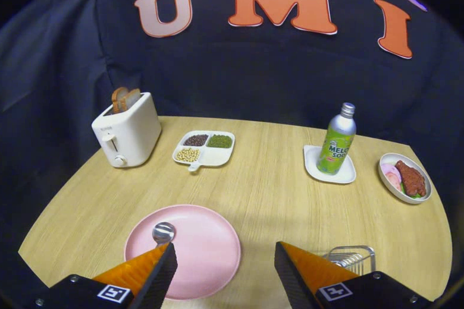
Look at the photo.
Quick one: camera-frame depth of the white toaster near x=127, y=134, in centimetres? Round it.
around 41 centimetres
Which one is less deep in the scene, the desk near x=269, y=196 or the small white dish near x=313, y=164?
the desk
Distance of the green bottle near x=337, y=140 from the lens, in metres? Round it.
around 0.35 metres
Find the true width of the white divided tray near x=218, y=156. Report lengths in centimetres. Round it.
around 16 centimetres
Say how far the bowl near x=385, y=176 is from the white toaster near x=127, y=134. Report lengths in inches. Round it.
around 25 inches
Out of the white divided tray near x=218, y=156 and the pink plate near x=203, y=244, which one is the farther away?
the white divided tray
